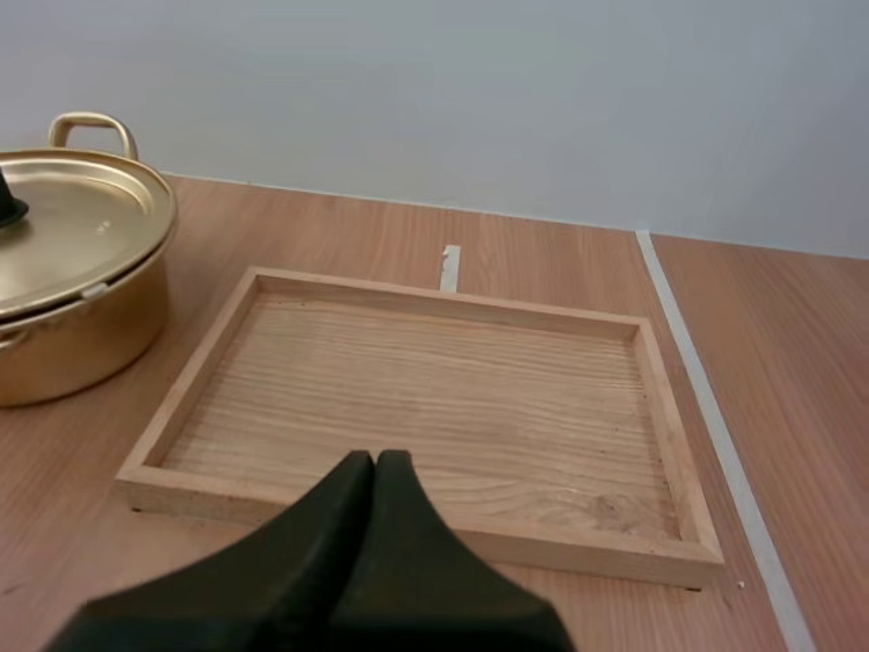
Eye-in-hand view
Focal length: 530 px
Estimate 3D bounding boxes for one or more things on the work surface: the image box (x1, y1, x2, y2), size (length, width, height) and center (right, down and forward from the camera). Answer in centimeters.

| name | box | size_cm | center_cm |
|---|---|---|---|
| wooden tray | [118, 269, 722, 588] | [25.7, 15.7, 2.4] | [0.0, 4.1, 28.4] |

